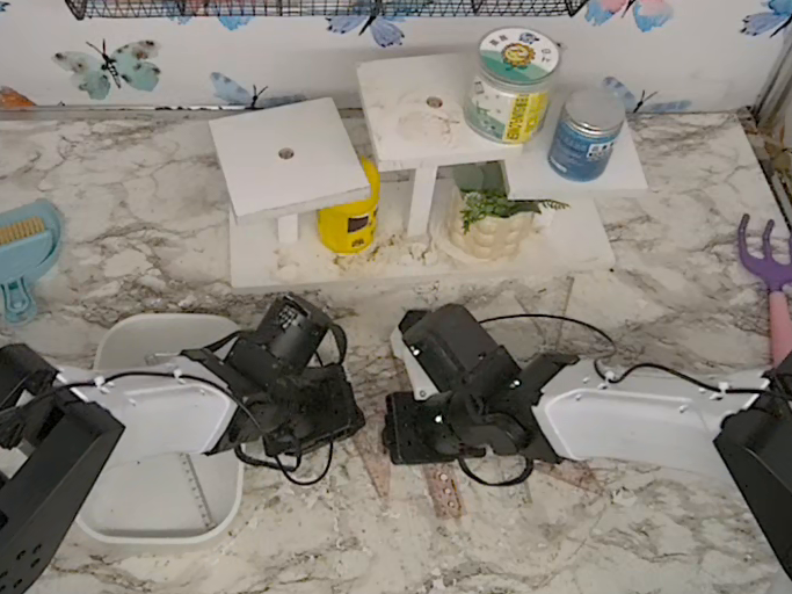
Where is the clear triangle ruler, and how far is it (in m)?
(547, 310), 1.041 m
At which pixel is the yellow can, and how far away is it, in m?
(348, 229), 1.021 m
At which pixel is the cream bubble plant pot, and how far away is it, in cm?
(492, 226), 100.2 cm
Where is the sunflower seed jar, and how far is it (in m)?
(509, 104), 0.845 m
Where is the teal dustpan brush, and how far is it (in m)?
(4, 250), 1.073 m
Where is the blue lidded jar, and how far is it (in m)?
(589, 121), 0.894 m
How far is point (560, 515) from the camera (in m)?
0.881
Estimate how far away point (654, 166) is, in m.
1.184
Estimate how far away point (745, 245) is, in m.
1.089
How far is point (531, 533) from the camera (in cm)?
87.4
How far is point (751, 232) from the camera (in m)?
1.103
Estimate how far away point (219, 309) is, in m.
1.037
